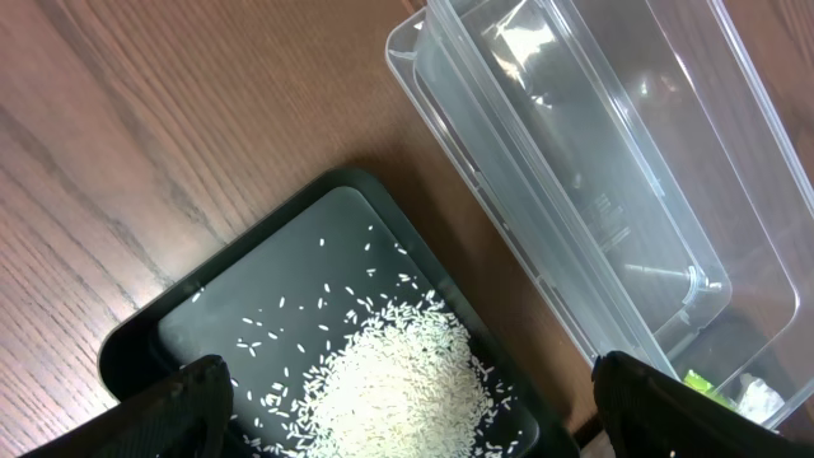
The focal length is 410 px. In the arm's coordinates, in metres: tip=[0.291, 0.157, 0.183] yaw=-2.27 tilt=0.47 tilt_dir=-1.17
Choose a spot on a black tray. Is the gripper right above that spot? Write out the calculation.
Black tray: pixel (344, 211)
Where the gripper would land: (343, 267)
Gap right in the picture ≈ 0.000 m
Gap up in the picture ≈ 0.038 m
Picture right, in the arm's axes = (cos(yaw), sin(yaw)) = (cos(-2.27), sin(-2.27)) = (-0.644, -0.765)
Picture up, in the arm's axes = (-sin(yaw), cos(yaw)) = (0.765, -0.644)
Move = gap right · picture right + gap up · picture up = 0.000 · (-0.644, -0.765) + 0.038 · (0.765, -0.644) = (0.029, -0.024) m
Target = tip + move = (0.291, 0.157) + (0.029, -0.024) = (0.320, 0.133) m
Distance to move = √(0.029² + (-0.024)²) = 0.038 m
Lined up (within 0.02 m)? 0.038 ≥ 0.02, so no
